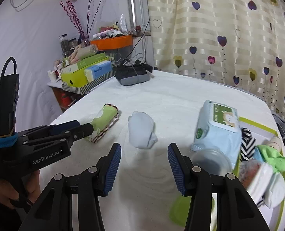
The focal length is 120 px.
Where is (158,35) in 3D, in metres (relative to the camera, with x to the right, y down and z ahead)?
(0.083, -0.416, 0.529)

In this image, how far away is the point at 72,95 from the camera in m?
1.01

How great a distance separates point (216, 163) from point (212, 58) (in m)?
0.63

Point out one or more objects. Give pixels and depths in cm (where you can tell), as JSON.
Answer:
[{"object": "green roll", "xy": [103, 119], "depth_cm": 28.2}, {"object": "clear tub", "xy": [213, 162]}, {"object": "green lid", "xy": [180, 209], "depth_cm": 10.3}, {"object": "wipes pack", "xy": [216, 127], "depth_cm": 18.1}, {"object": "green-rimmed box", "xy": [262, 128]}]

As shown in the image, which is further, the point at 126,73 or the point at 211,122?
the point at 126,73

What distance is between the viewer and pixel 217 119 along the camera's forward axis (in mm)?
193

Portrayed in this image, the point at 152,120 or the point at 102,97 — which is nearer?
the point at 152,120

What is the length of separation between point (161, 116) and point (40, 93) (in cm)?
108.9

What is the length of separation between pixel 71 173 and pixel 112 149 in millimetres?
181

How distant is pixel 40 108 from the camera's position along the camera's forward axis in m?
0.83

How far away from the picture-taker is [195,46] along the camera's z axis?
529 mm

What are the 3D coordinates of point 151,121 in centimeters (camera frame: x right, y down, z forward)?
(2.0, 1.3, 25.8)

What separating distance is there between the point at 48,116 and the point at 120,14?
1.09 m

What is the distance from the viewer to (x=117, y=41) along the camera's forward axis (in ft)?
2.12

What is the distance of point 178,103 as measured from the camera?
362mm

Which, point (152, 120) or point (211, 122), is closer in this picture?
point (211, 122)

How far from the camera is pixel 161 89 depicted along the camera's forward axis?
438 mm

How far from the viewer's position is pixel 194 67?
1.974 ft
